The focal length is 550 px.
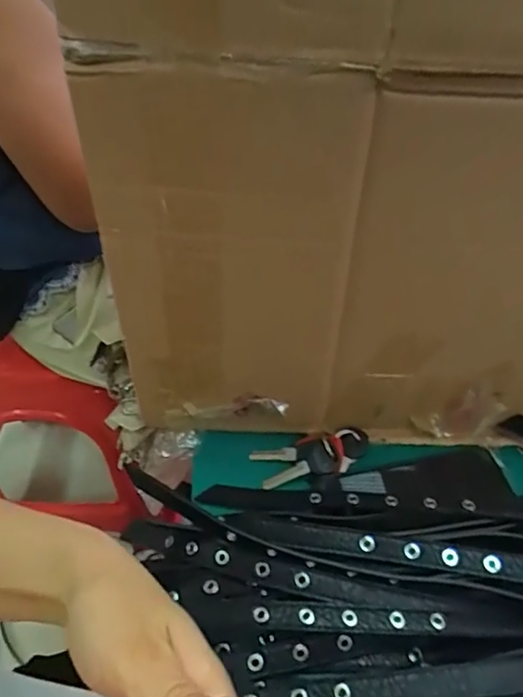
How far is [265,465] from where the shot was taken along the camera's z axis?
489mm

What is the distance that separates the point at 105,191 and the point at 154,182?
3.2 cm

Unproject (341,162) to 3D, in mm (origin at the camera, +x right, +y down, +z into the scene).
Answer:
(46, -107, 318)

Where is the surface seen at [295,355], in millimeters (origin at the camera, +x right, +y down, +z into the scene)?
(27, 5, 438)

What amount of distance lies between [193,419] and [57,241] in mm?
318

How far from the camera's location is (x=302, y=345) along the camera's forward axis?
431 millimetres

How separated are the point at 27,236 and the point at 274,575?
0.488 metres

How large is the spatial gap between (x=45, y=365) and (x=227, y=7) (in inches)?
25.90

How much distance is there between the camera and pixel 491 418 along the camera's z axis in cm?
47.4

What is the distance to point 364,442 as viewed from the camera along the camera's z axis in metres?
0.495

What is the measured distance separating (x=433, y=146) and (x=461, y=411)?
23.9 centimetres

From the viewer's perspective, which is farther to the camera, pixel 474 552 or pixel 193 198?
pixel 474 552

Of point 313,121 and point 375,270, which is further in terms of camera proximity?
point 375,270

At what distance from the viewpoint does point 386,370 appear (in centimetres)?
44.3

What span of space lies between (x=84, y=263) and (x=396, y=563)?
0.530 m

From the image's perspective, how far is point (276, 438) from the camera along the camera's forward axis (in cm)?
50.6

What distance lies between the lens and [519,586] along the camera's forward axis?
14.99 inches

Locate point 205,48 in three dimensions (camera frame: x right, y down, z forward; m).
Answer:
(-0.028, -0.149, 0.279)

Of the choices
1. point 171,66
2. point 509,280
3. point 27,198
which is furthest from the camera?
point 27,198

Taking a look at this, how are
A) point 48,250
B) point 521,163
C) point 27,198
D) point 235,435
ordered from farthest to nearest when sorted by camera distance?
1. point 48,250
2. point 27,198
3. point 235,435
4. point 521,163

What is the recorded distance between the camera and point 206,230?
0.352 meters

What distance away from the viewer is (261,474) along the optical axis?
1.591 feet
